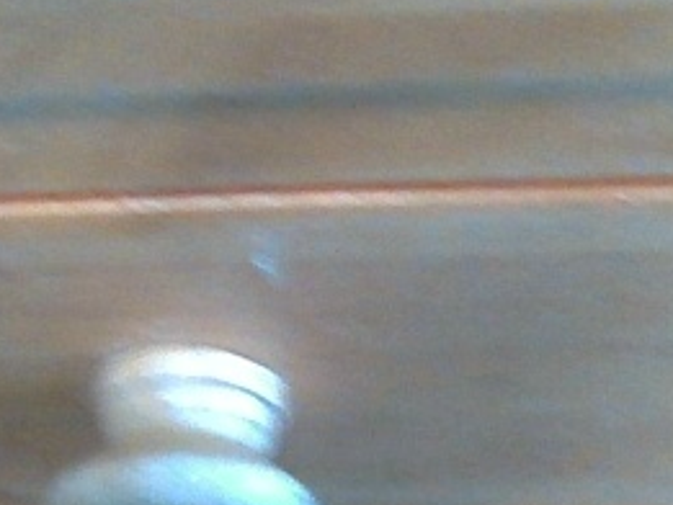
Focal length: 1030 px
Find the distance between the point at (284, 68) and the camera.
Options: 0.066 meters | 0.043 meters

0.066 meters

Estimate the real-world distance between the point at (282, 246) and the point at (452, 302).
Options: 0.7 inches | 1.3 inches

0.7 inches

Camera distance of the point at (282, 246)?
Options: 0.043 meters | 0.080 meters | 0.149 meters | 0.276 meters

0.080 meters

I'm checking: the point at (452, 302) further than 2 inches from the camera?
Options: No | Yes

Yes

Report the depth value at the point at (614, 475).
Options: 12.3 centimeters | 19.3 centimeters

12.3 centimeters

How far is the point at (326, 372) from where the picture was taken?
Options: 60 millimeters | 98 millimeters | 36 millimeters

98 millimeters

